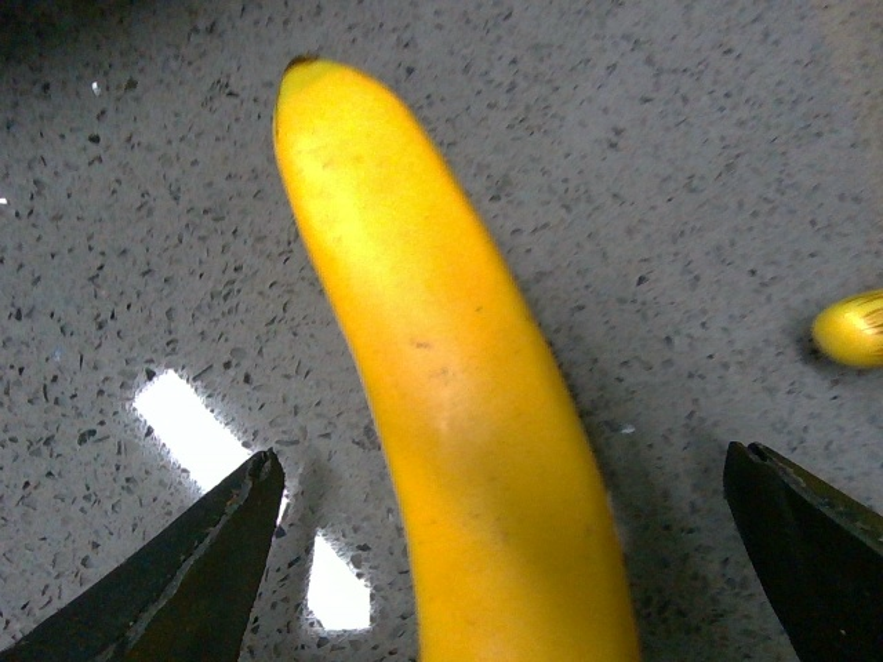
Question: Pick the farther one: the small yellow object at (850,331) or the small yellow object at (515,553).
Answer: The small yellow object at (850,331).

